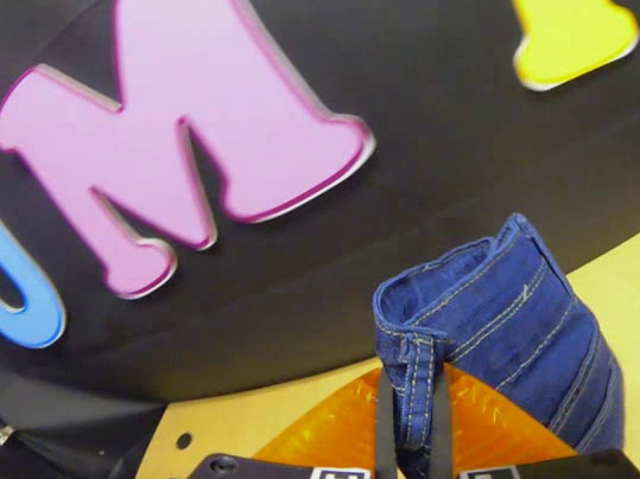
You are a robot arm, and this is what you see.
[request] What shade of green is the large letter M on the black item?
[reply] The large letter M is not green; it is pink.
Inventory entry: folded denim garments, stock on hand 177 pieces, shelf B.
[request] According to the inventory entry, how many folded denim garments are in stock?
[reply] 177 pieces
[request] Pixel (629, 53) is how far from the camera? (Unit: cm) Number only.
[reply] 30.3
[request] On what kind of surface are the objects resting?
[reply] They appear to be resting on a pale, wood-coloured tabletop.
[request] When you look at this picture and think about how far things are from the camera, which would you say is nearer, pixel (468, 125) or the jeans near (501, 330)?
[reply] jeans near (501, 330)
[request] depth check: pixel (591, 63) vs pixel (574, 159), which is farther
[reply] pixel (574, 159)
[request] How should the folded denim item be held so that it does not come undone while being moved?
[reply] Firmly, gripping the folded layers together.
